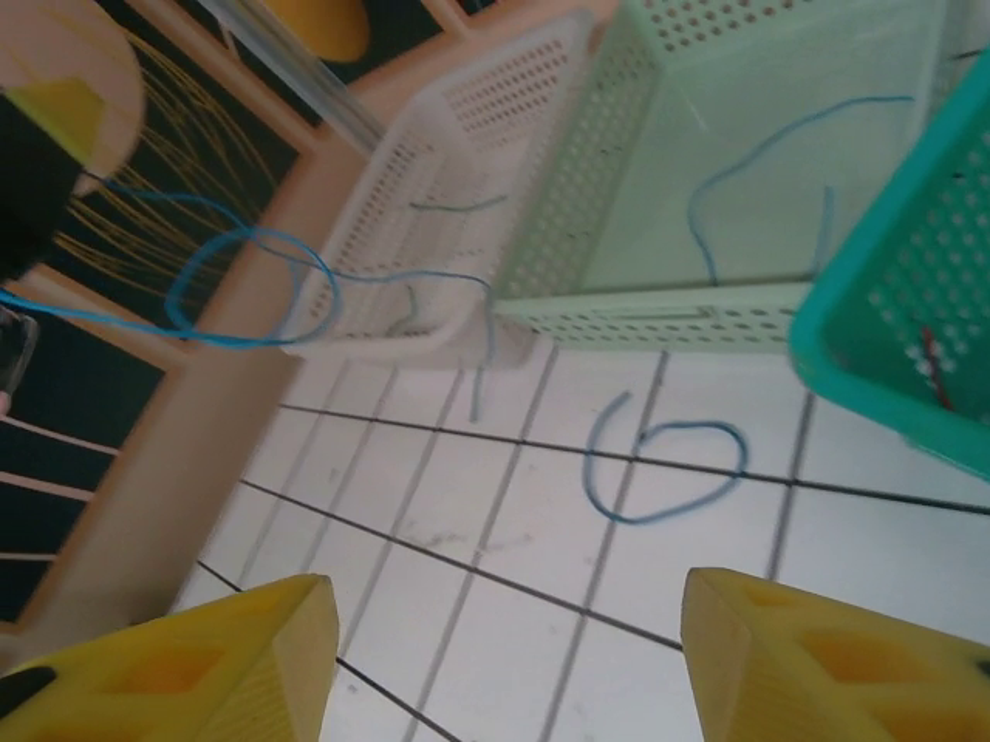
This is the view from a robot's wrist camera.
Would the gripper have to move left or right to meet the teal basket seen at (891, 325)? right
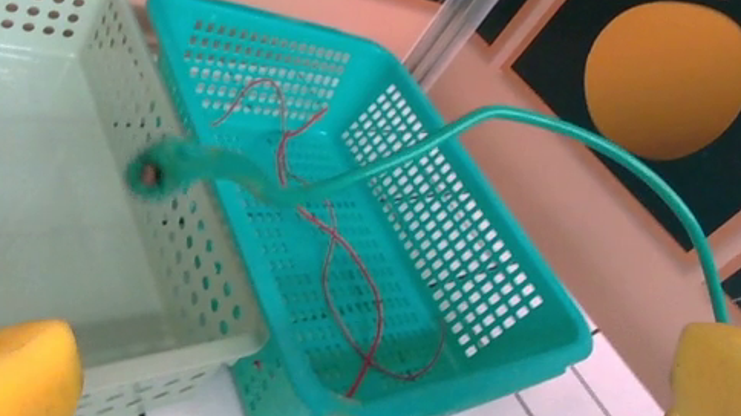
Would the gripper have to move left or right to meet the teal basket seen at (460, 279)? right
